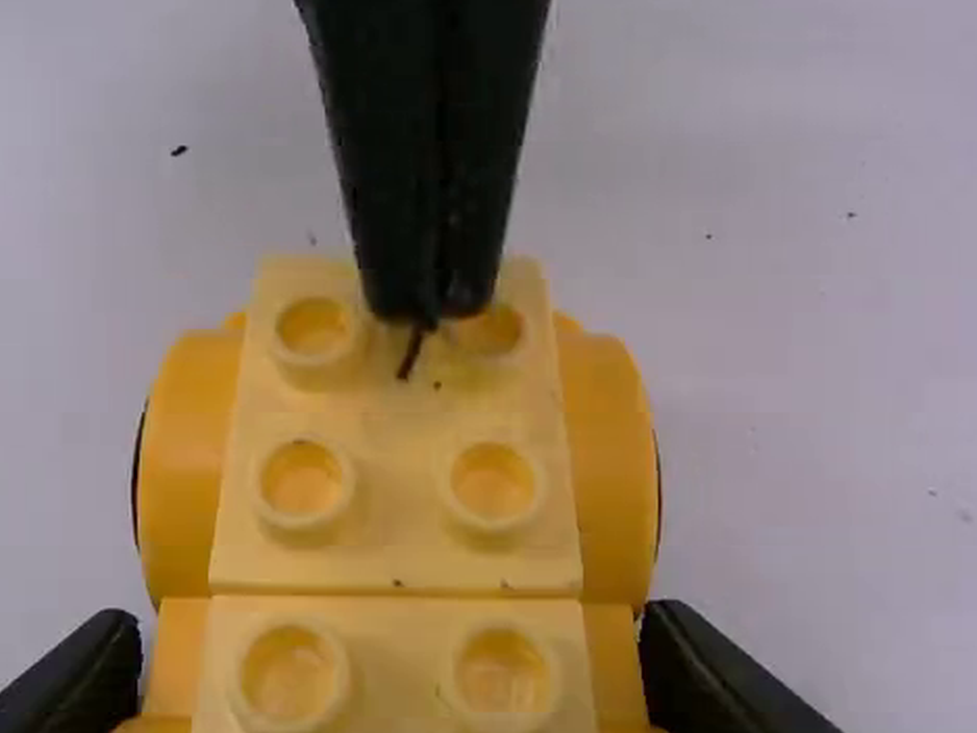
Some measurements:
### To point directly at the car @ (396, 473), which way does the arm need to shift in the wrist camera view, upward or downward?
up

### Depth of the car @ (396, 473) from the viewer? Round it.
about 0.07 m

